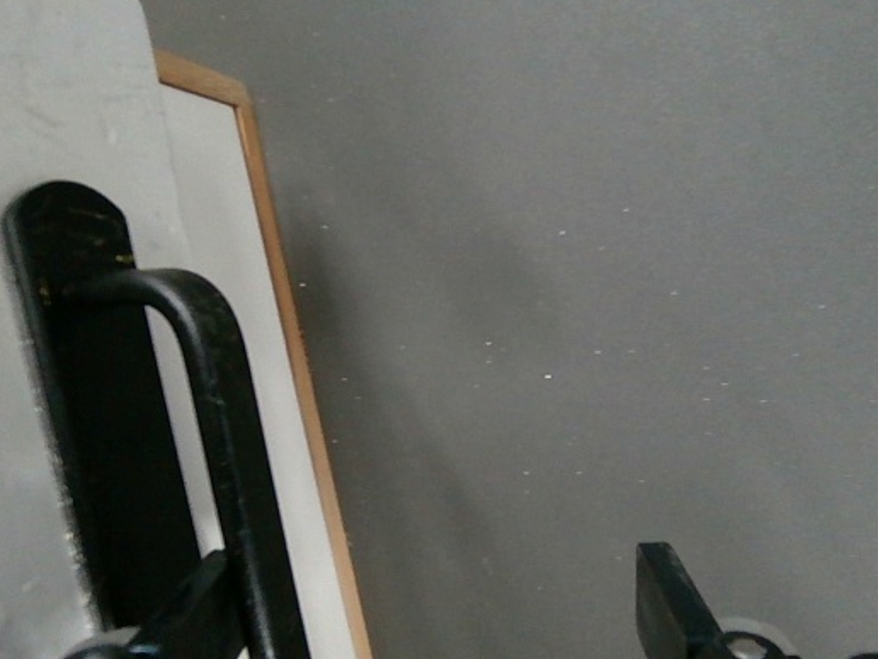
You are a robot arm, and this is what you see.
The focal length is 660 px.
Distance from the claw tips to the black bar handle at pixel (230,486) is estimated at 6 cm.
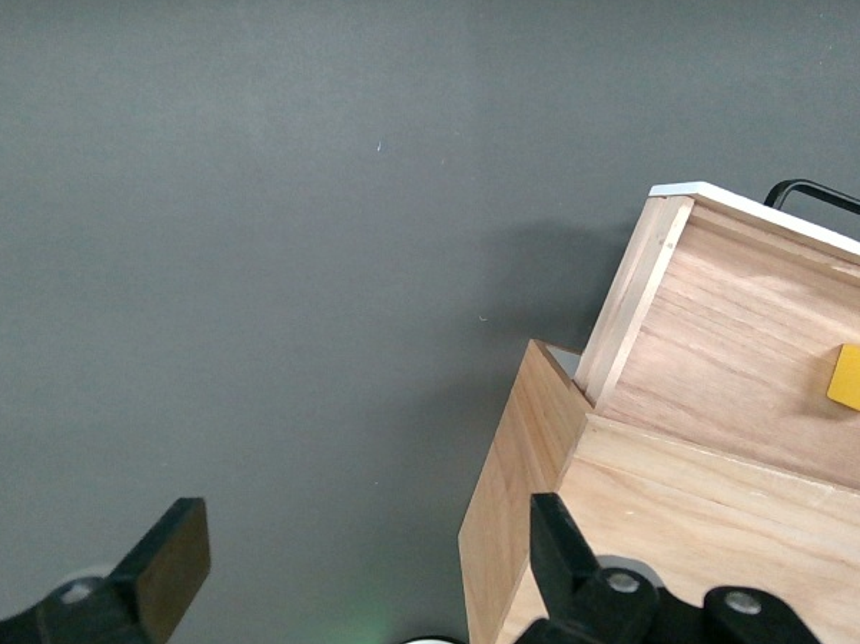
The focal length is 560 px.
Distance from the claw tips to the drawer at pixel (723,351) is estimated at 42 cm.
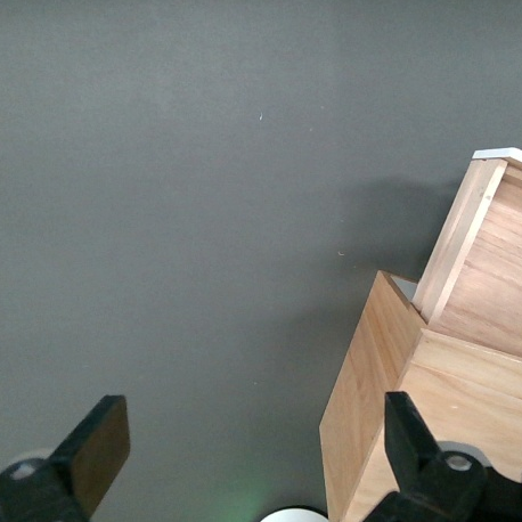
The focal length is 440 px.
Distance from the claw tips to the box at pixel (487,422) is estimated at 34 cm.
